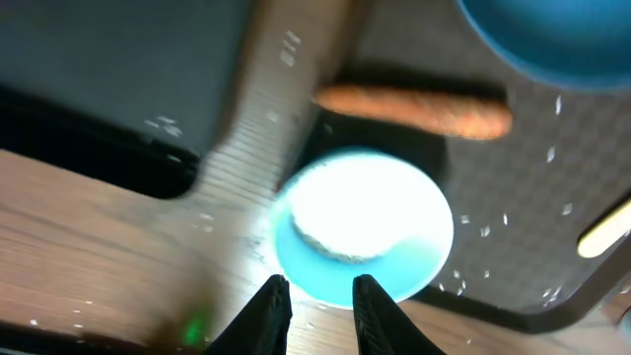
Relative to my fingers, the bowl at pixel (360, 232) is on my right.
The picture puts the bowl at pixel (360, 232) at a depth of 25.8 cm.
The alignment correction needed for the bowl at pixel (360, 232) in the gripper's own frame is 3.5 cm to the right and 8.1 cm down.
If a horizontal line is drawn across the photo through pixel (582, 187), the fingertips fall below it.
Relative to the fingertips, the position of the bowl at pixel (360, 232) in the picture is higher.
